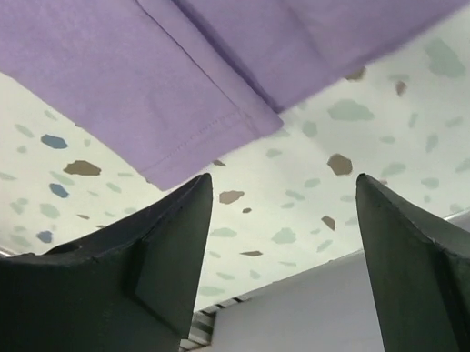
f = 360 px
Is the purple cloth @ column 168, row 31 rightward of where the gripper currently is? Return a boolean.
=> false
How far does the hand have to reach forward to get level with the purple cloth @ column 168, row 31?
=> about 6.6cm
